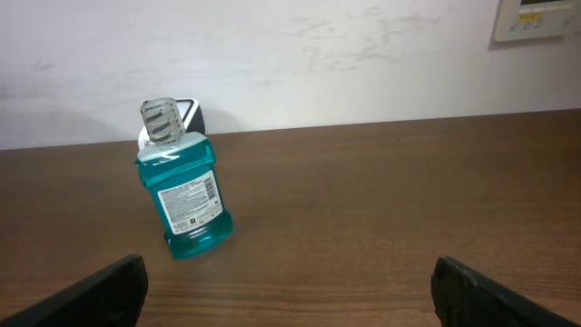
Relative to the TCP, is the bottle at <176, 162> off to the right? True or false?
false
Ignoring left-right and up-down, how far ahead of the fingers along the gripper's axis is the bottle at <176, 162>? Measure in centimeters.
18.2 centimeters
